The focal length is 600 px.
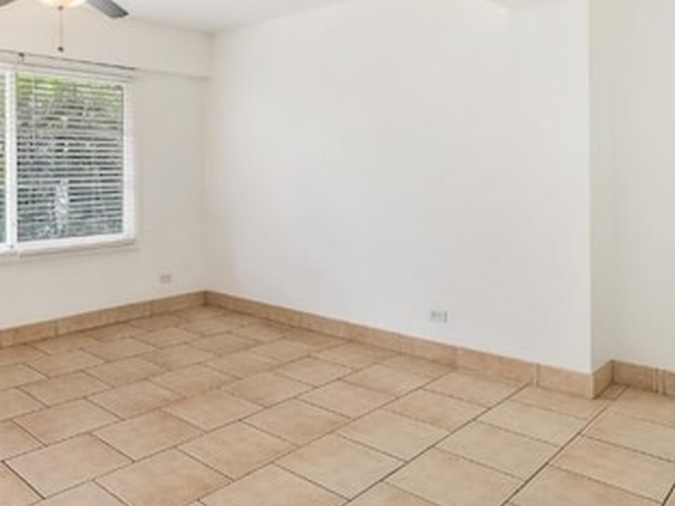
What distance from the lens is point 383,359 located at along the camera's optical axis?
14.2 ft

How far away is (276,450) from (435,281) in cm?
183

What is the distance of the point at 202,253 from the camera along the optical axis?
5648 millimetres

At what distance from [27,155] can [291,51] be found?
227 centimetres

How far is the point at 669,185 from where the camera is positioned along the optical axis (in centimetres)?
377

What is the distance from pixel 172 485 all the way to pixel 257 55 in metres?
3.66

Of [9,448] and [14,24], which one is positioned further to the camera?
[14,24]

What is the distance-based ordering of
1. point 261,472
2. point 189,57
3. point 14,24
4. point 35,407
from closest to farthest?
point 261,472, point 35,407, point 14,24, point 189,57

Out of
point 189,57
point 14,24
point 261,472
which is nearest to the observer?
point 261,472

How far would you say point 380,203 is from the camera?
4.48 metres

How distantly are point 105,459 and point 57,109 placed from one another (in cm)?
290

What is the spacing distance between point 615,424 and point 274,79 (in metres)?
3.36

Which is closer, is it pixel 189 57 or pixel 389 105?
pixel 389 105

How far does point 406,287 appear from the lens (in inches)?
175

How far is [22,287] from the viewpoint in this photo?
427 cm

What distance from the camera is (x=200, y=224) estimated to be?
18.4ft

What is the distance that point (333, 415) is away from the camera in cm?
336

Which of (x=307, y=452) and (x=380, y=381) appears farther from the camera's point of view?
(x=380, y=381)

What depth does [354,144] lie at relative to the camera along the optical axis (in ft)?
14.9

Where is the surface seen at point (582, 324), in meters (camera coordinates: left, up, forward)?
(-1.35, -0.38, 3.78)

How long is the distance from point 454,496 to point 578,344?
1.54 metres

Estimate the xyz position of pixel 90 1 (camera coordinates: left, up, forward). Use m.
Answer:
(1.40, 1.43, 3.09)

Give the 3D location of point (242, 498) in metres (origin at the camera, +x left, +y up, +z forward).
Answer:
(0.40, -0.96, 2.49)
